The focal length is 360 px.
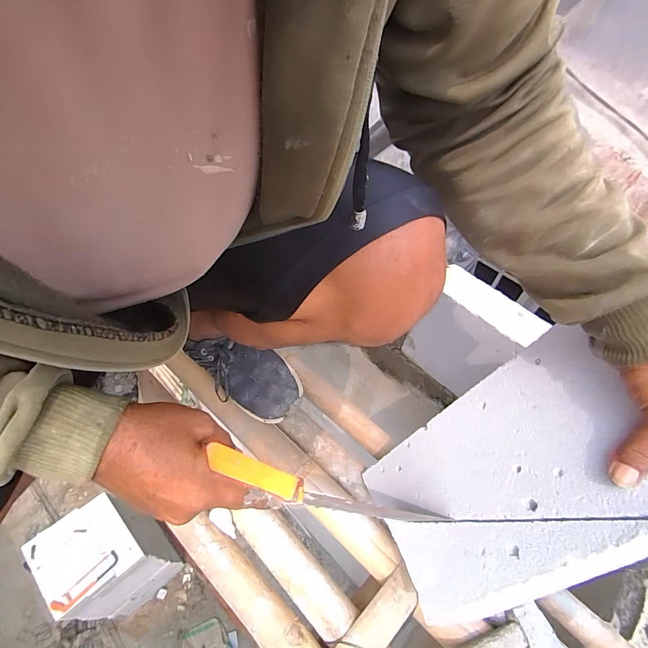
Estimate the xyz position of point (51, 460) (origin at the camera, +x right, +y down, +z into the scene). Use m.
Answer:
(-0.184, 0.094, 0.236)

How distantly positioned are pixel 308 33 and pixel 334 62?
14 millimetres

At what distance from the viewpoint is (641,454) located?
270mm

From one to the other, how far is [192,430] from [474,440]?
30.7cm

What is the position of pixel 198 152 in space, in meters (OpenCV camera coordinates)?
(-0.064, -0.086, 0.198)

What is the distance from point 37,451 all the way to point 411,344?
61.5 cm

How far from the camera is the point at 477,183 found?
0.310m

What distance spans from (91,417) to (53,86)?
0.188 meters

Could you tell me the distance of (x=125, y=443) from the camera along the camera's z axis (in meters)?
0.247

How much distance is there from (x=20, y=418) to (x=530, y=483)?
41.5 centimetres

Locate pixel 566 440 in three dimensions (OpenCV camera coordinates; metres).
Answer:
(0.226, 0.110, 0.329)

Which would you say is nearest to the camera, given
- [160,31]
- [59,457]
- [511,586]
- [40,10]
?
[40,10]

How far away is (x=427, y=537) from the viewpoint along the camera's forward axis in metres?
0.393

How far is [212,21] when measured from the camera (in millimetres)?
158

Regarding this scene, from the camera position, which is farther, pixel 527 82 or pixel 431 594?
pixel 431 594

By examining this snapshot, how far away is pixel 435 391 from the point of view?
0.742 meters

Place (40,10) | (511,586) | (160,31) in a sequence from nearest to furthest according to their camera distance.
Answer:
(40,10) < (160,31) < (511,586)

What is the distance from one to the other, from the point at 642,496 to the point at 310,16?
0.375 m

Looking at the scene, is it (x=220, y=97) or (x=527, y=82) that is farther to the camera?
(x=527, y=82)

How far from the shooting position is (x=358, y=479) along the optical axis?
528 millimetres

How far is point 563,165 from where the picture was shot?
282 millimetres

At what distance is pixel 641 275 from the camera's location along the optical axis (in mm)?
266

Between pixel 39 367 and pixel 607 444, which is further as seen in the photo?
pixel 607 444
